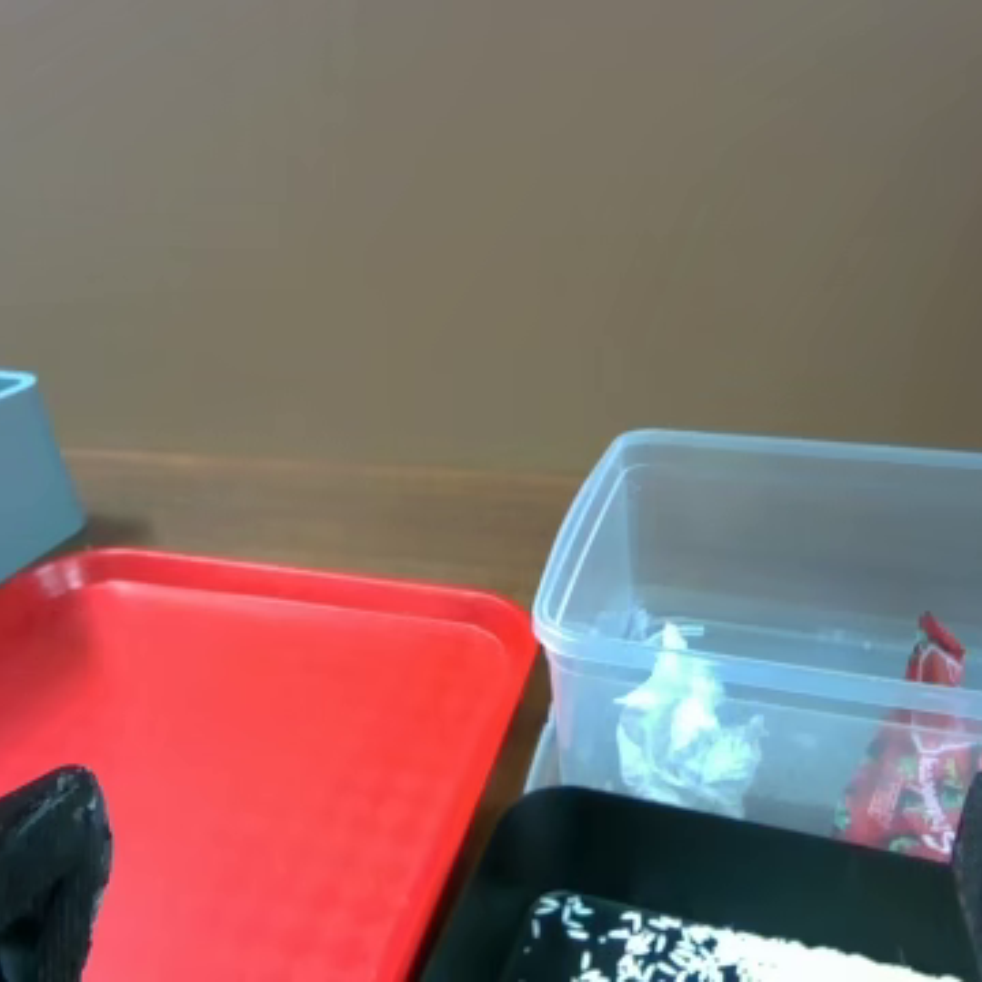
Which way should I jog the tool to line it up with the red wrapper, left or right? Reply in plain English.
Answer:
To reach the red wrapper, the hand has to go right.
30 centimeters forward along the gripper axis — would that still leave it short of the red wrapper?
Answer:
No.
